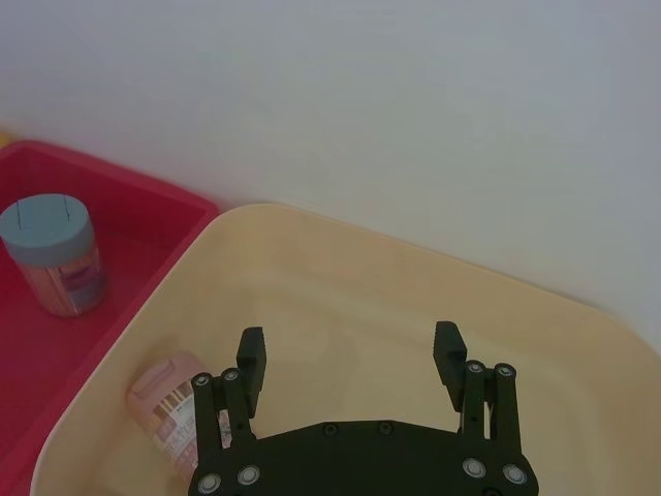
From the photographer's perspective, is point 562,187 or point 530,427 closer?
point 562,187

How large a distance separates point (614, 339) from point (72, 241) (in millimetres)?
388

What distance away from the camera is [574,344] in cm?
32.2

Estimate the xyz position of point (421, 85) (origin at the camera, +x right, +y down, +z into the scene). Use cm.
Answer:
(5.1, -9.2, 22.8)

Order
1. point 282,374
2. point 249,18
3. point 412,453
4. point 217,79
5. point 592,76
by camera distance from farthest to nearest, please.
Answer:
point 282,374 > point 217,79 > point 249,18 > point 592,76 > point 412,453

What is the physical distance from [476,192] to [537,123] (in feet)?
0.188

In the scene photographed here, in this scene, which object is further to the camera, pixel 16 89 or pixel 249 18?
pixel 16 89

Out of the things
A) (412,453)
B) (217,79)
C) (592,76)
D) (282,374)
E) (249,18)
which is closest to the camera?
(412,453)

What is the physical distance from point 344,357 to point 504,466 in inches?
8.91

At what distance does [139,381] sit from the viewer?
0.236 meters

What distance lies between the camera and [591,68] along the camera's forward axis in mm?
197

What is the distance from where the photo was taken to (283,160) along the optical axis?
295 millimetres

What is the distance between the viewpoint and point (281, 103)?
0.263m

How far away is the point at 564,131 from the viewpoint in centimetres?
22.3

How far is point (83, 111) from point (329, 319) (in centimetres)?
25.2

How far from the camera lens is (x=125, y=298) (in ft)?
1.017

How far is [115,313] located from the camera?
30.1 centimetres

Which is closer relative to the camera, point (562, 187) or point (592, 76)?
point (592, 76)

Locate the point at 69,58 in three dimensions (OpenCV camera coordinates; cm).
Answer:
(-18.3, -13.2, 27.9)

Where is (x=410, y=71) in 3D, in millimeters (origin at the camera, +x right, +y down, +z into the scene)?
(44, -98, 225)

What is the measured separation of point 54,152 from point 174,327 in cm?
16.9

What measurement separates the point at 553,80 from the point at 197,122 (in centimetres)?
22.7

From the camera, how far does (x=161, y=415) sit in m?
0.224
